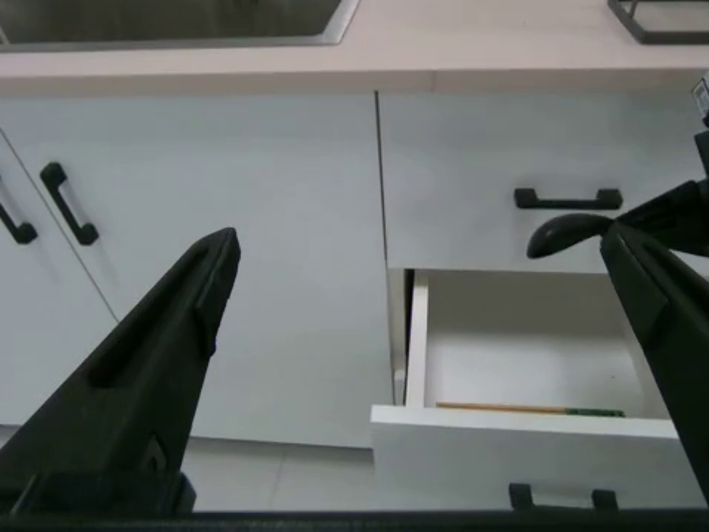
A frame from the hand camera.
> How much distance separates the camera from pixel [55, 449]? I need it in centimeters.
Roughly 7.1cm
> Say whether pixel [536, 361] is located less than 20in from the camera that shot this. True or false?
False
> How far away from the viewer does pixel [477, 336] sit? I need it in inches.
Roughly 27.8in
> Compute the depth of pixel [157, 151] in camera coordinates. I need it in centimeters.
Roughly 51.4cm
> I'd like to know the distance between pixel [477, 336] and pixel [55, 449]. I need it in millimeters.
Roughly 679mm
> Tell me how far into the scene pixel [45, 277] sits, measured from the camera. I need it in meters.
Roughly 0.669m
